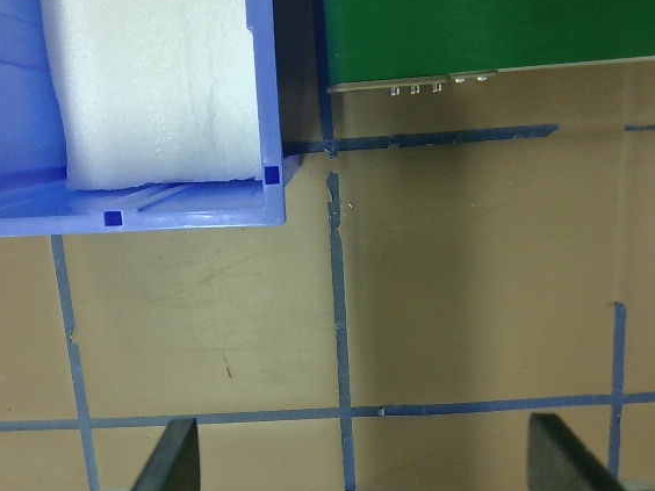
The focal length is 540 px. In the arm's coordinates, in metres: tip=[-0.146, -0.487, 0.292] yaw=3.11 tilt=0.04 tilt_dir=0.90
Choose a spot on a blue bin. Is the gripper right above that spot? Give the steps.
Blue bin: at (2, 127)
Going straight down, the gripper lands at: (342, 252)
Error right in the picture ≈ -0.223 m
Error up in the picture ≈ 0.105 m
Picture right, in the arm's axes = (cos(yaw), sin(yaw)) = (cos(3.11), sin(3.11)) = (-1.000, 0.032)
Picture up, in the arm's axes = (-sin(yaw), cos(yaw)) = (-0.032, -1.000)
Move = error right · picture right + error up · picture up = -0.223 · (-1.000, 0.032) + 0.105 · (-0.032, -1.000) = (0.220, -0.112) m
Target = tip + move = (-0.146, -0.487) + (0.220, -0.112) = (0.074, -0.599) m
Length of the move = √(0.220² + (-0.112)²) = 0.247 m
Lined up (within 0.02 m)? 0.247 ≥ 0.02, so no
